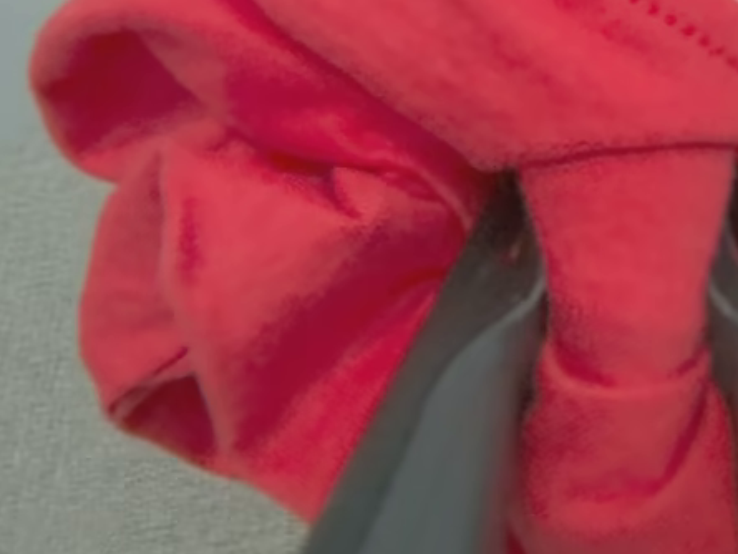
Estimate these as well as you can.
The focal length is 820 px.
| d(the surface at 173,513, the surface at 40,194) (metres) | 0.166 |
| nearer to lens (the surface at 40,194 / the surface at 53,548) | surface at 53,548 |
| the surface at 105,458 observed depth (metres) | 0.324 |
